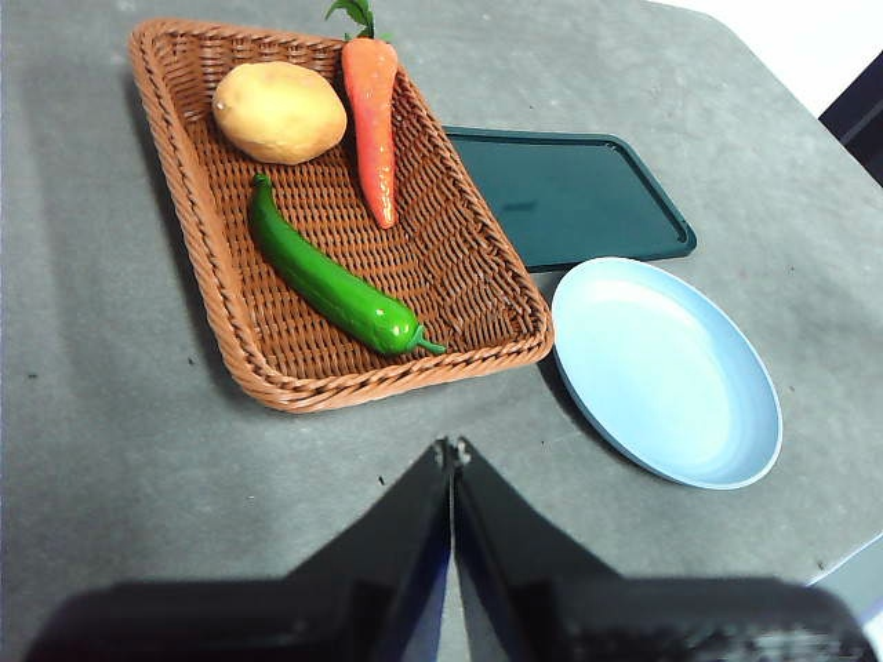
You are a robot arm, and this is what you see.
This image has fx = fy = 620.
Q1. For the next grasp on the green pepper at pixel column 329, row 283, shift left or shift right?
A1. left

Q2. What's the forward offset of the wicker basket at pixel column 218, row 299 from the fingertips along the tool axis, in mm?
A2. 189

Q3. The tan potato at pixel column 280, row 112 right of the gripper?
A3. no

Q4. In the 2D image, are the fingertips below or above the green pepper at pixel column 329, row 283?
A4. below

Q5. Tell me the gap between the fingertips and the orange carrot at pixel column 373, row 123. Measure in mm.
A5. 359

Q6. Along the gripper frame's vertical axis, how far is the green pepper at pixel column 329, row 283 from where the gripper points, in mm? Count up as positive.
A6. -28

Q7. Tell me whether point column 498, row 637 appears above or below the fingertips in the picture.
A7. below

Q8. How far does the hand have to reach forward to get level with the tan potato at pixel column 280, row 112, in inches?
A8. 12.3

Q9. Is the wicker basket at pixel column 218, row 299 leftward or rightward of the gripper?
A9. left

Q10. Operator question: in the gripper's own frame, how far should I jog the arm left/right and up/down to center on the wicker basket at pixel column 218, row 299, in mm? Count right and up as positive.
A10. [-115, -22]

